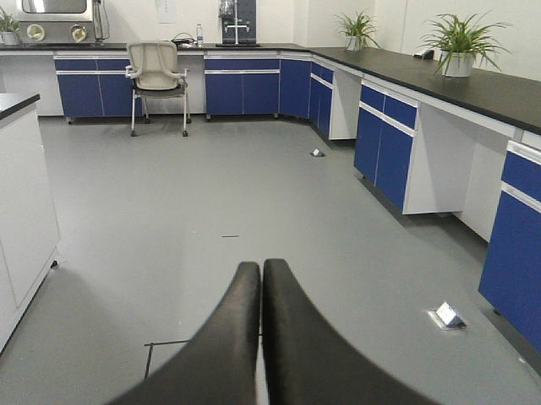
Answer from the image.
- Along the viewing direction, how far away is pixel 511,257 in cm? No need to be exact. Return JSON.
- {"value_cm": 143}
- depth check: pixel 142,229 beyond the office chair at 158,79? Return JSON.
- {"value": false}
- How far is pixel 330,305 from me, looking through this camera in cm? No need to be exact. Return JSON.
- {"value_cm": 165}
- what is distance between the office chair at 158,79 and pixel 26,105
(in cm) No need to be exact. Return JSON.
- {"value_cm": 230}
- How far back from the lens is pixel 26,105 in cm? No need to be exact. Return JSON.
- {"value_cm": 161}
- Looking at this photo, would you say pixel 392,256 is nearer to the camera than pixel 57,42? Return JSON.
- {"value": true}
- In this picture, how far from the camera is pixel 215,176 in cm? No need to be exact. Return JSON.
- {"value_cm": 298}
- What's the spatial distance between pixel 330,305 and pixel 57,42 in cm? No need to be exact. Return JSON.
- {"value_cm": 387}
